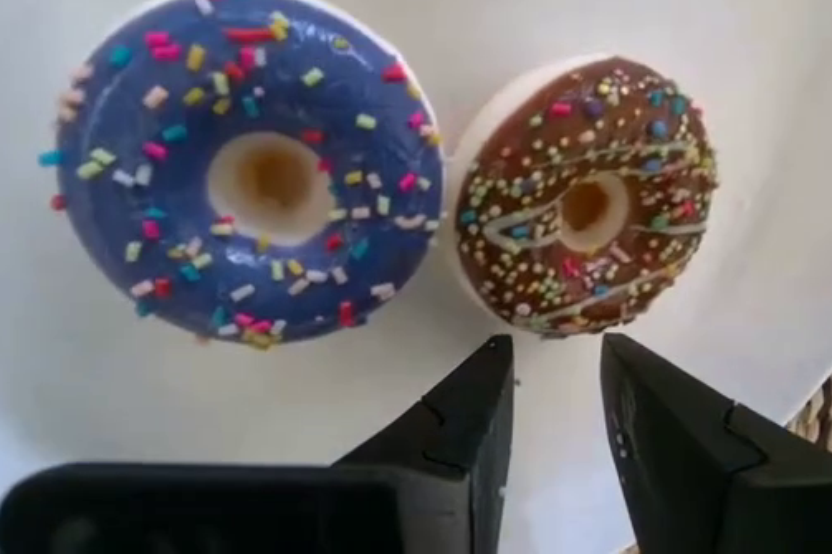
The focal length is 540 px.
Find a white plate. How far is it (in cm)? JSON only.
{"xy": [826, 52], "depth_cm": 11.2}
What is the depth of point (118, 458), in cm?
8.9
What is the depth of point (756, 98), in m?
0.116
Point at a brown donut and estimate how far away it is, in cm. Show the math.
Position in the image: (591, 182)
Opposite edges: (483, 300), (690, 105)
Size in pixels = sqrt((690 - 483)^2 + (300 - 105)^2) = 284 px
Physical size: about 4.9 cm
Depth = focal length * physical size / size in pixels = 540 * 4.9 / 284 = 9.3 cm
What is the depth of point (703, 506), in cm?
6.1
